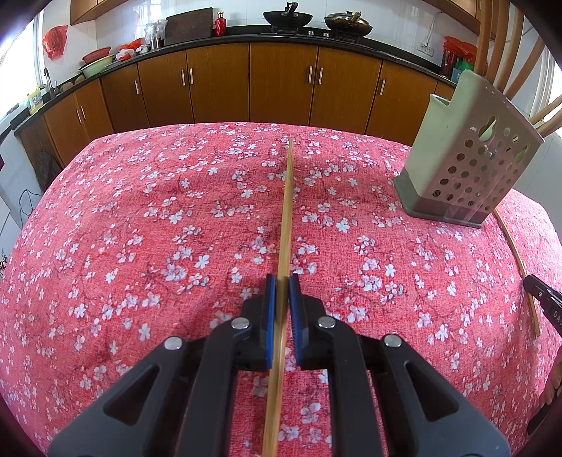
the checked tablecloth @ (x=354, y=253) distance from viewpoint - checked tablecloth not visible
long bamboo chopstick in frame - YES
